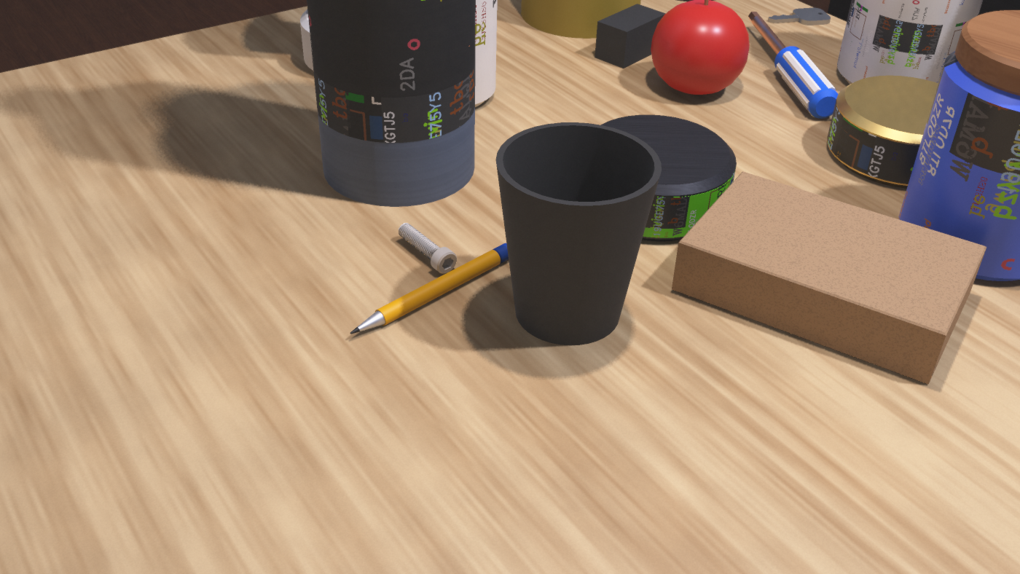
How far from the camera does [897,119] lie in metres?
0.59

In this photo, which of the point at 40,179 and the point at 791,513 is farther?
the point at 40,179

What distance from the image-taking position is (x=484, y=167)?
60.8 centimetres

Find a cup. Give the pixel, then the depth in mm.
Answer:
(574, 239), 434 mm

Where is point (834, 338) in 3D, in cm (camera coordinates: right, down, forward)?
(15.0, 2.4, 47.8)

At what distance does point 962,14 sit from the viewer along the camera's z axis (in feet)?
2.13

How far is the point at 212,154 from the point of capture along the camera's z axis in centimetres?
61.2

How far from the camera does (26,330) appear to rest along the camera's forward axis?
0.48 metres

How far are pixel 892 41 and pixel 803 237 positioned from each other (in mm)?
233

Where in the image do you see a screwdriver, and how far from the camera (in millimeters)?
(799, 73), 677 millimeters

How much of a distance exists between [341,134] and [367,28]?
0.219 ft

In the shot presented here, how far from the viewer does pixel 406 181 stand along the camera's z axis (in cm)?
56.2

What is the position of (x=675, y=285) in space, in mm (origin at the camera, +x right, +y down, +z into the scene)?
(82, -1, 512)

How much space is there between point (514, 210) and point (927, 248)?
0.679 ft

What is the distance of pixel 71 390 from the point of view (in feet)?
1.47

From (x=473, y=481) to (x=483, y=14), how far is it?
325 mm

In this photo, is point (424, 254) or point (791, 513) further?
point (424, 254)

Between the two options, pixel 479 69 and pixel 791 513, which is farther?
pixel 479 69

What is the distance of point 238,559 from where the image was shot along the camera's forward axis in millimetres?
378
